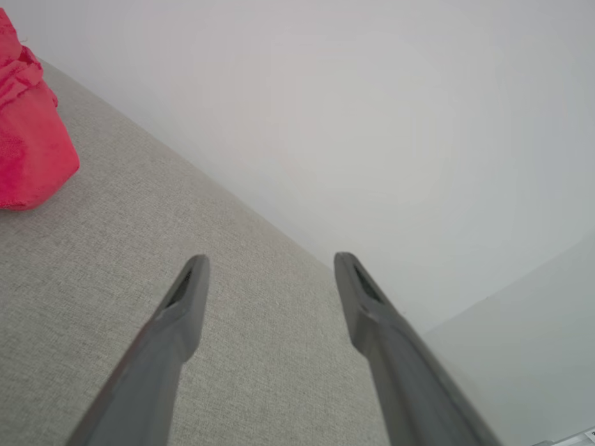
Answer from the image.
Q: Compare the surface at <435, 390> with the surface at <498, 135>: which one is closer to the camera? Format: JSON
A: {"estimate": "surface at <435, 390>"}
Q: distance camera the surface at <101, 204>
Give it in cm. Format: JSON
A: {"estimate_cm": 25}
Q: Is the camera closer to the surface at <77, 126> than to the surface at <32, 229>? Format: JSON
A: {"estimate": false}
